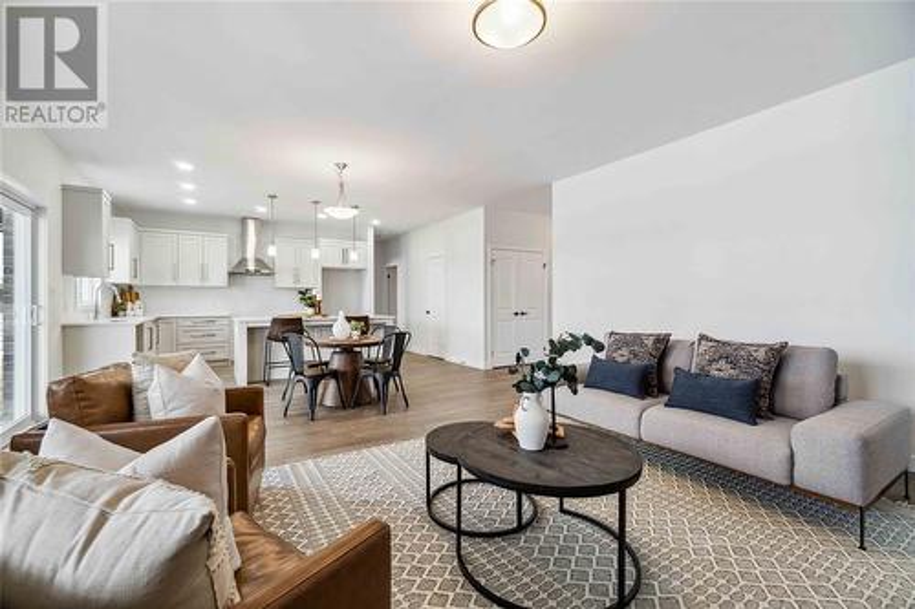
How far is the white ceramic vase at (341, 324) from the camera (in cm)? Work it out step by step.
Opposite edges: (341, 310), (341, 339)
Physical size: about 33.4 cm
Size in pixels = 339 - 310 = 29 px
Focal length: about 420 px
Depth = focal length * physical size / size in pixels = 420 * 33.4 / 29 = 483.7 cm
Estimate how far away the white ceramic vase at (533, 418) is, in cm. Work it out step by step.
Opposite edges: (531, 392), (531, 451)
Physical size: about 26.7 cm
Size in pixels = 451 - 392 = 59 px
Depth = focal length * physical size / size in pixels = 420 * 26.7 / 59 = 190.1 cm
